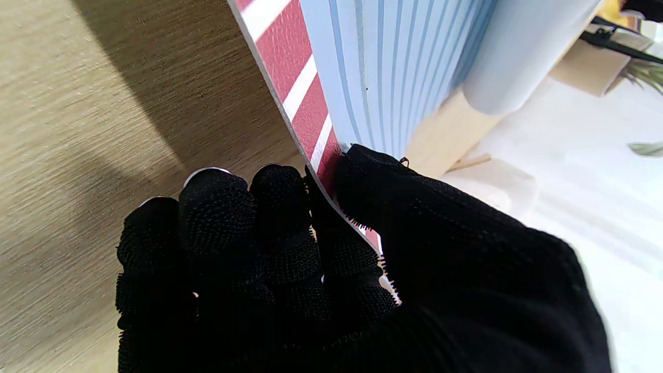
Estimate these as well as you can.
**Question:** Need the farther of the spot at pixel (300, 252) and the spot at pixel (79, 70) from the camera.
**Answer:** Checking the spot at pixel (300, 252) against the spot at pixel (79, 70), the farther from the camera turns out to be the spot at pixel (300, 252).

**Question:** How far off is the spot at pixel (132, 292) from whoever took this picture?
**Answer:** The spot at pixel (132, 292) has a depth from the camera of 8.3 cm.

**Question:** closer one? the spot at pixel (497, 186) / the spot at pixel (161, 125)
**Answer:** Looking at the spot at pixel (497, 186) and the spot at pixel (161, 125), what sits nearer the lens is the spot at pixel (161, 125).

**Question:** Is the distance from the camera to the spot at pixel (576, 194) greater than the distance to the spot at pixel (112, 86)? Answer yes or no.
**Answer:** Yes

